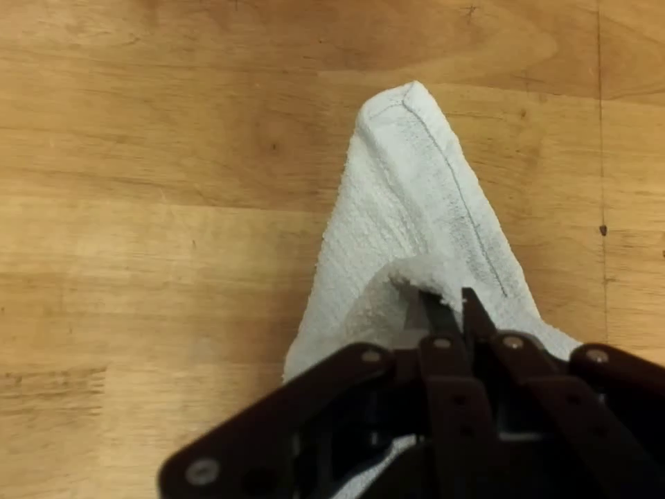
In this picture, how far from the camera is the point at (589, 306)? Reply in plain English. The distance between the lens and the point at (589, 306) is 280 mm.
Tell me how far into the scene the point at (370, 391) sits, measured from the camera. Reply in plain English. The depth of the point at (370, 391) is 113 mm.
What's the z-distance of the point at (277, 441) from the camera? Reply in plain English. The camera depth at the point at (277, 441) is 92 mm.
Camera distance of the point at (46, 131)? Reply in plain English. The point at (46, 131) lies at roughly 247 mm from the camera.
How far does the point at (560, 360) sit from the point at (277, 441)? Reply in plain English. Between the point at (277, 441) and the point at (560, 360), the distance is 75 mm.
